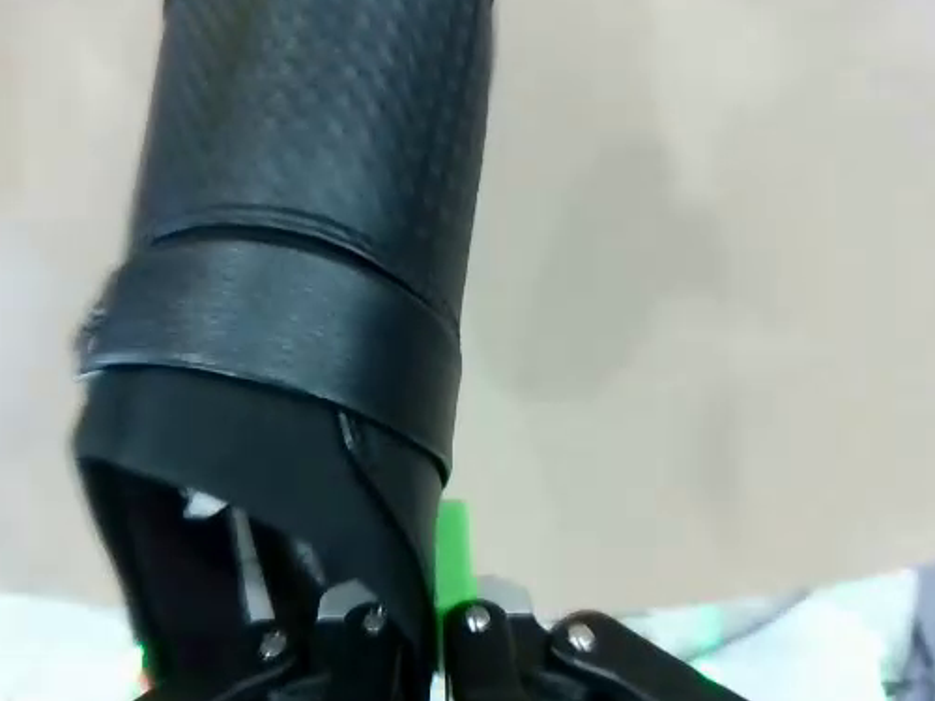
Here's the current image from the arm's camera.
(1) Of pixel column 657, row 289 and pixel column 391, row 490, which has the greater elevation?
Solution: pixel column 391, row 490
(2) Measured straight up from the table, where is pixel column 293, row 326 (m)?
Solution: approx. 0.241 metres
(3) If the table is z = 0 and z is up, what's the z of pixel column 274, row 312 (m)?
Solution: approx. 0.241 metres
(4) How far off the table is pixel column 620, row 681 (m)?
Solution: approx. 0.250 metres
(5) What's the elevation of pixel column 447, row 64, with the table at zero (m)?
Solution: approx. 0.200 metres
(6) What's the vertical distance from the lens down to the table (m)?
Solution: approx. 0.318 metres
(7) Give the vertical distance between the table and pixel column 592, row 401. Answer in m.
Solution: approx. 0.000 metres
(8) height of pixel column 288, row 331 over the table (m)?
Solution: approx. 0.242 metres
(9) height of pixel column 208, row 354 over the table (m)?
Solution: approx. 0.249 metres
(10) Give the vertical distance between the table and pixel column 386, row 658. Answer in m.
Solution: approx. 0.252 metres
